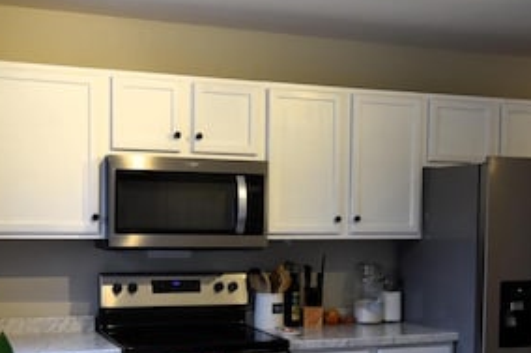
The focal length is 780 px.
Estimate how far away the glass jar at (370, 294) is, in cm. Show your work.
Edges: (367, 263), (369, 324)
True size ≈ 32.9 cm
Size in the image = √((369 − 367)² + (324 − 263)²) = 61 px
Depth = focal length × true size / size in the image = 780 × 32.9 / 61 = 420.7 cm
